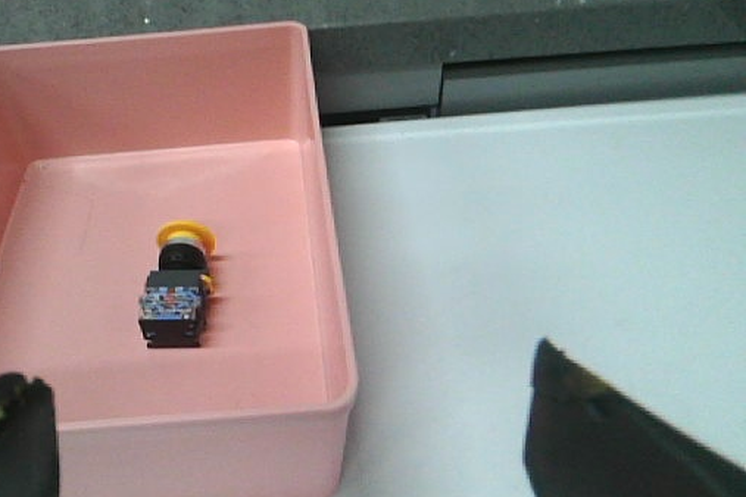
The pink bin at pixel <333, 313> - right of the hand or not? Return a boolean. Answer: true
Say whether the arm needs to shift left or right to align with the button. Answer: left
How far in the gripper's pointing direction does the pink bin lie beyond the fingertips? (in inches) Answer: 9 in
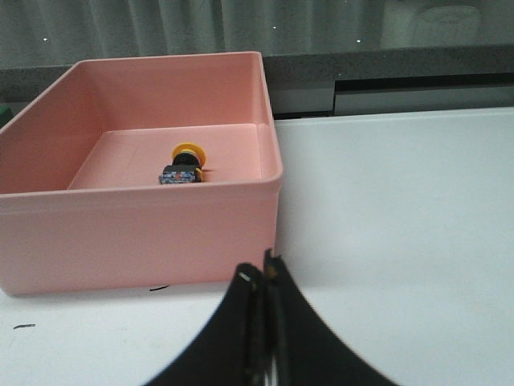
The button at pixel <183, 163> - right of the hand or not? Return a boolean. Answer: false
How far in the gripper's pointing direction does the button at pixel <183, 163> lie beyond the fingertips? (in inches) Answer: 12 in
